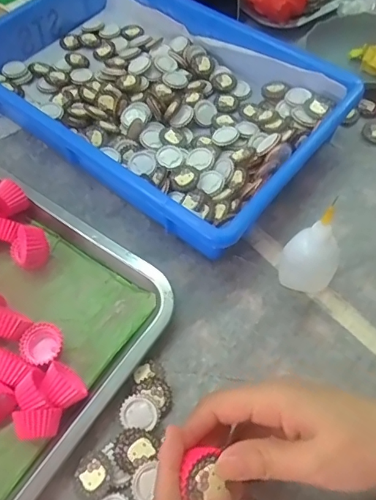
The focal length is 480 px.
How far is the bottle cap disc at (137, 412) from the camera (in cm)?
34.1
